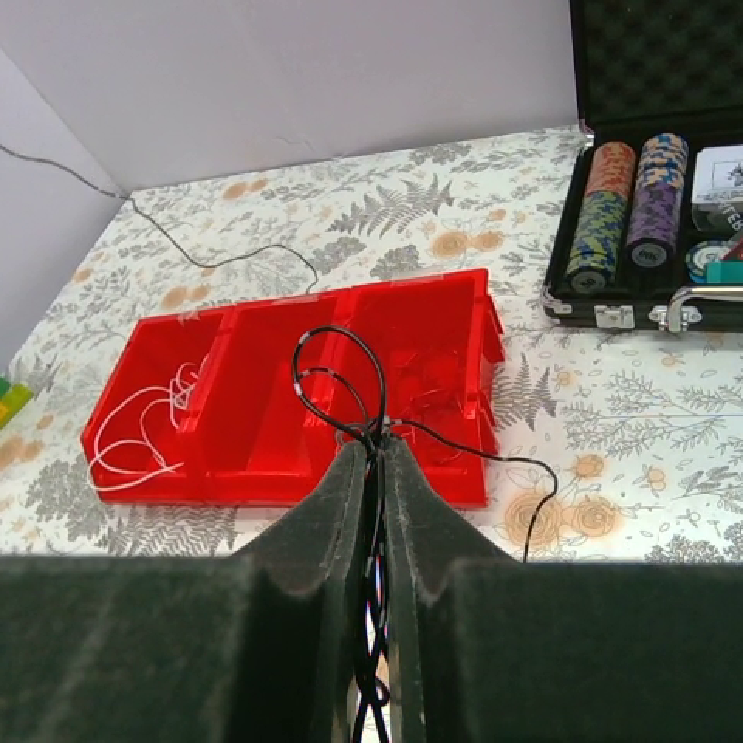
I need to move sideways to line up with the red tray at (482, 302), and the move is 0.08 m right.
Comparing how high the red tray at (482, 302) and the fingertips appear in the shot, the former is higher.
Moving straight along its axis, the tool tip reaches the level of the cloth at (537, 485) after 0.14 m.
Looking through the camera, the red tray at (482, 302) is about 0.46 m away.
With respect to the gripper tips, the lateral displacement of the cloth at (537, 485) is 0.11 m right.
